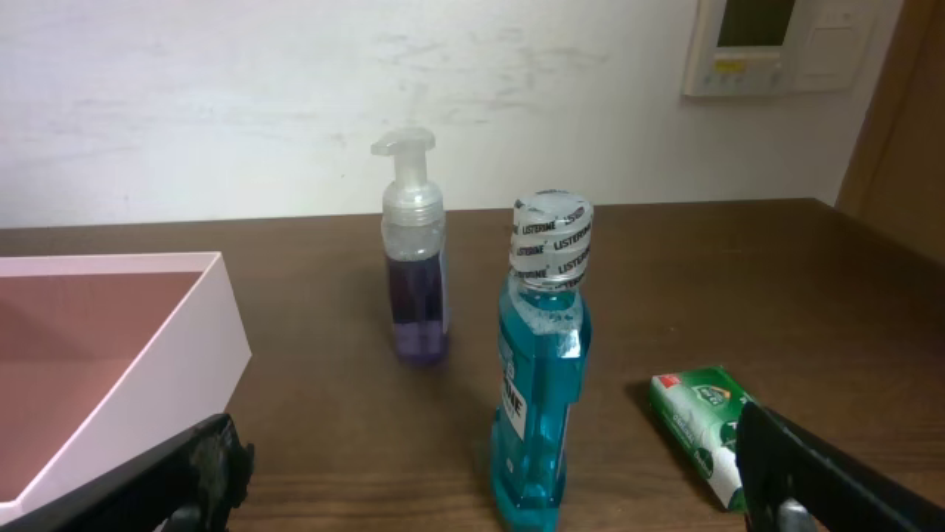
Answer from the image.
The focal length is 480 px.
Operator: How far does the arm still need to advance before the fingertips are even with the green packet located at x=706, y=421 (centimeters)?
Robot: Estimated 14.4 centimeters.
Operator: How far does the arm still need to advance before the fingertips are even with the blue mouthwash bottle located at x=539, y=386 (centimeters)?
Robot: Estimated 8.6 centimeters.
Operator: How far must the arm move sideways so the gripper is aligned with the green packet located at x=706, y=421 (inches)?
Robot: About 5.4 inches right, I think.
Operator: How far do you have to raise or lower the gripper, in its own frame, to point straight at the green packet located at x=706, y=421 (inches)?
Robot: For the arm to point straight at the green packet located at x=706, y=421, its up/down shift in the tool frame is 5.0 inches down.
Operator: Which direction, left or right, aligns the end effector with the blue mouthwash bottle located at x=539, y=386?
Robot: Right, no doubt.
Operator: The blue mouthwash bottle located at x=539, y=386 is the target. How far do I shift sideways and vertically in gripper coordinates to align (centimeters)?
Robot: It's 2.9 centimeters right and 5.5 centimeters down in the gripper's frame.
